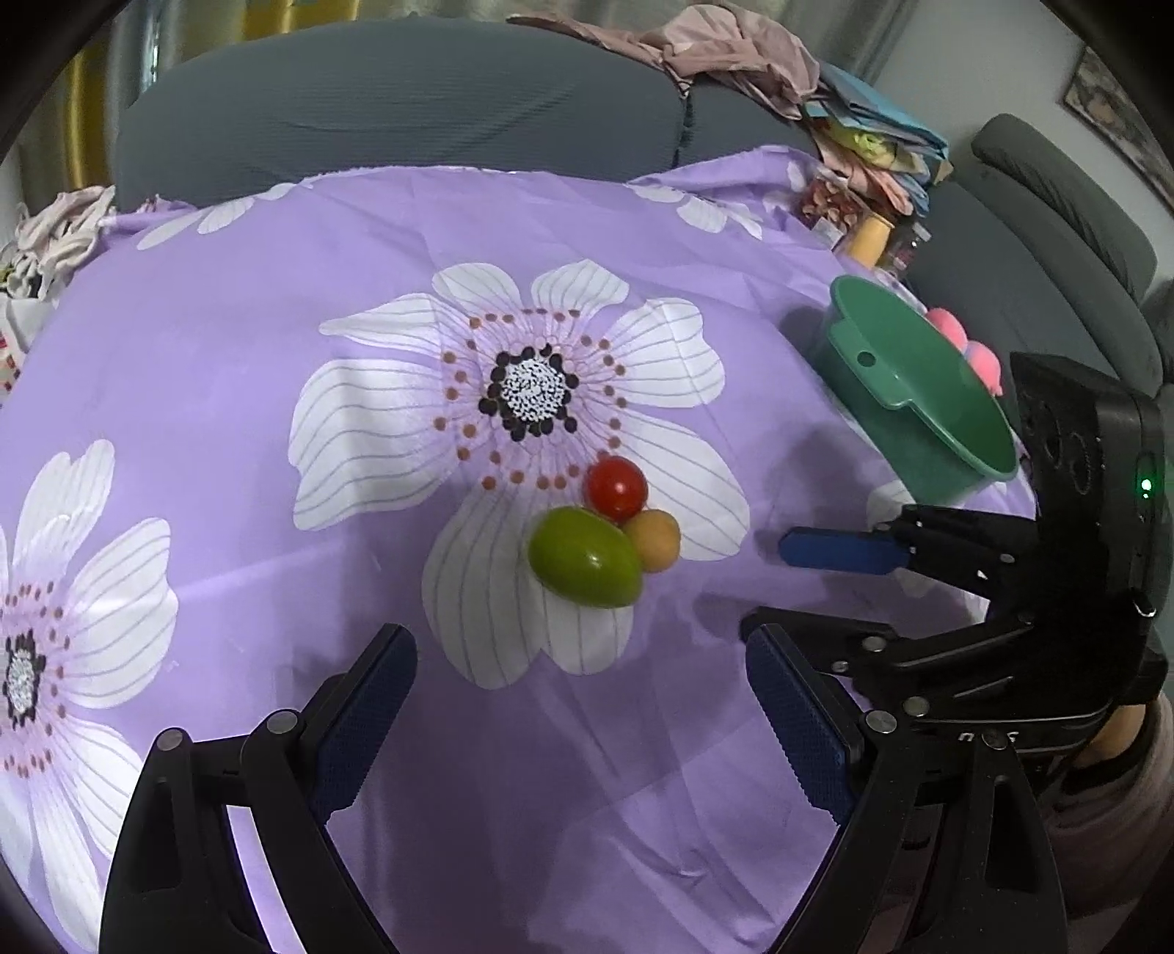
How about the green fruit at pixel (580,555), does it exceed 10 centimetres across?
No.
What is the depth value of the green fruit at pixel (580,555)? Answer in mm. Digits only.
155
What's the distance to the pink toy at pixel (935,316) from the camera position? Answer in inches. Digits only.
19
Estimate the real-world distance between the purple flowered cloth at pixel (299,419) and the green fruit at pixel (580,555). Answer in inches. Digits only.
5
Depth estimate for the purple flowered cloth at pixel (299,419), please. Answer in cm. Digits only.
16
